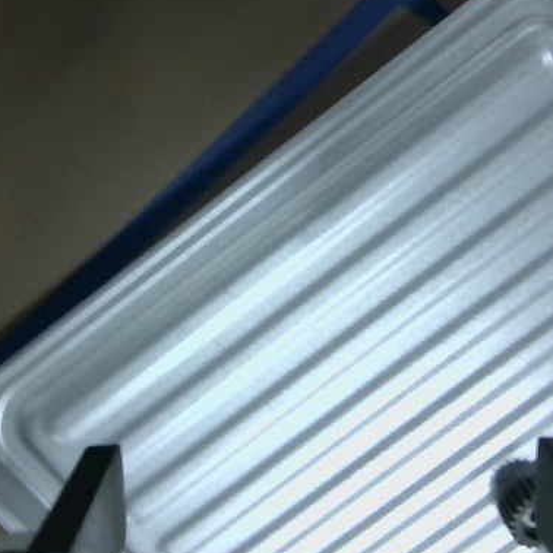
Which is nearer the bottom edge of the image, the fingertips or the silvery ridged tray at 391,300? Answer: the fingertips
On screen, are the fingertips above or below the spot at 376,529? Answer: above
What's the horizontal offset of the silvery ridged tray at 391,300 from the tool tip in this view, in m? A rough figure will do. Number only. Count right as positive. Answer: +0.03
